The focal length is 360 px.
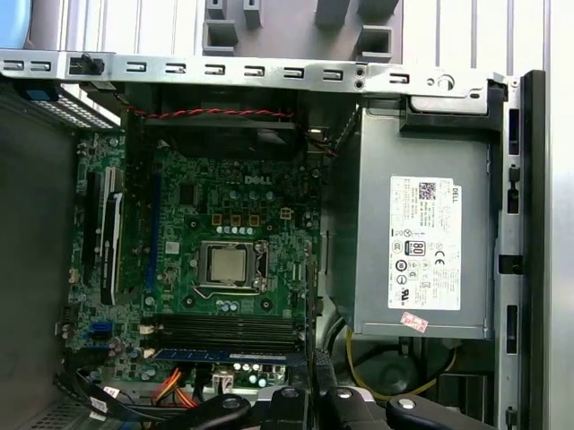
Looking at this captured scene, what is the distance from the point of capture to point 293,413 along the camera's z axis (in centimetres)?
9.7

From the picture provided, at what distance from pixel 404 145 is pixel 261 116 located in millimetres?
86

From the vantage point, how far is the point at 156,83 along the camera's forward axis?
0.654 ft

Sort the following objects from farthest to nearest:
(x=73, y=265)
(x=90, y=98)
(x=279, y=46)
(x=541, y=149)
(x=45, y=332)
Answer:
1. (x=279, y=46)
2. (x=73, y=265)
3. (x=45, y=332)
4. (x=90, y=98)
5. (x=541, y=149)

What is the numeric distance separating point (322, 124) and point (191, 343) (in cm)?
23.5

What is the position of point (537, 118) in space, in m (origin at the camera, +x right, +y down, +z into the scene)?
(0.142, -0.056, 0.198)

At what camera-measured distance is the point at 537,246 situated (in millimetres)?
194

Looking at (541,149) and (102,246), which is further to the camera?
(102,246)

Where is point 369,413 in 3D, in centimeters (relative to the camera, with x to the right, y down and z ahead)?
(2.3, 5.4, 9.8)

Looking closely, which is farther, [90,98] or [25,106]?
[25,106]

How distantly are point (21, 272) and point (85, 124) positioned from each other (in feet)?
0.468

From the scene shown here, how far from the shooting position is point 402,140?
0.693 feet

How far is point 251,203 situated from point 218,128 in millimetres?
141

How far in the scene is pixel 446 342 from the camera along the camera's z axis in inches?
10.94

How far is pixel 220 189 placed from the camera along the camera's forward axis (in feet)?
1.153

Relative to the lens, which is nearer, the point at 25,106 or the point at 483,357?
the point at 483,357

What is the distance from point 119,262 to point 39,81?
0.136 meters

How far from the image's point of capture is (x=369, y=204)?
0.210 metres

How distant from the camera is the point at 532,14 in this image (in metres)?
0.380

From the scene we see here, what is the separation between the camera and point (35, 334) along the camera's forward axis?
30.6cm

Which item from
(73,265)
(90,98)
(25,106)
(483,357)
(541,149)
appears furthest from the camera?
(73,265)

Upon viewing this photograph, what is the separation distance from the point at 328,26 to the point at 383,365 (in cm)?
35.2

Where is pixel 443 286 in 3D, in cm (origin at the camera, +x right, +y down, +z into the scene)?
(9.2, 3.9, 20.7)
